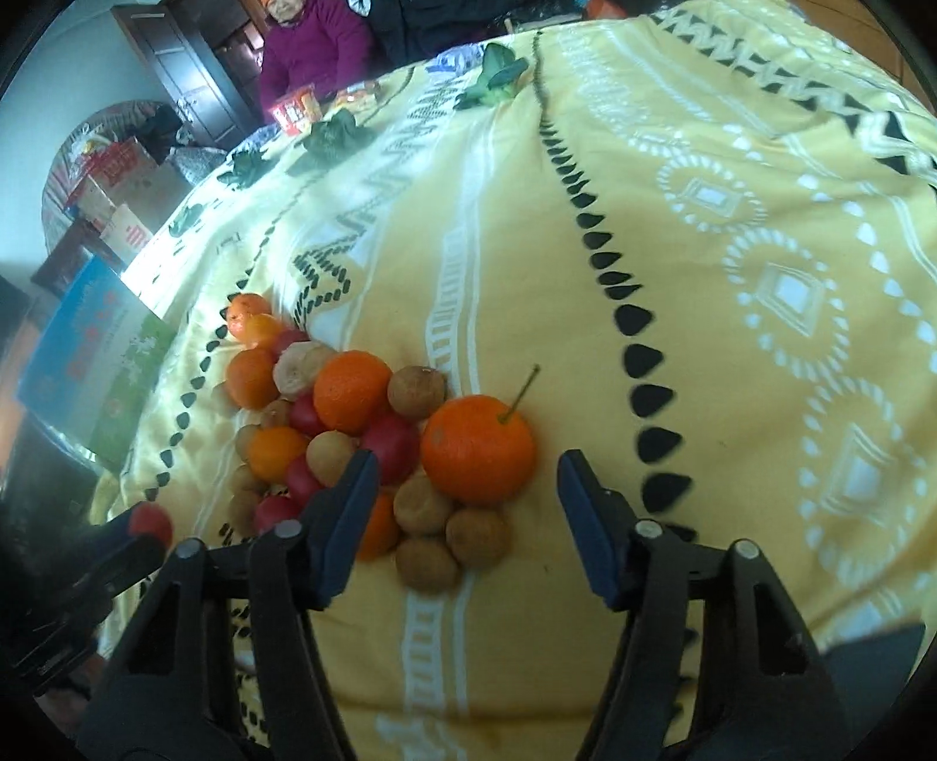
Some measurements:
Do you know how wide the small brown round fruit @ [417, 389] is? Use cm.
2.5 cm
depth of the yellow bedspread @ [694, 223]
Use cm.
16.4 cm
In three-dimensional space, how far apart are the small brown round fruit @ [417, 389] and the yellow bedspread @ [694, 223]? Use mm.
180 mm
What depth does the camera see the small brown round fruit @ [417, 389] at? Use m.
0.153 m
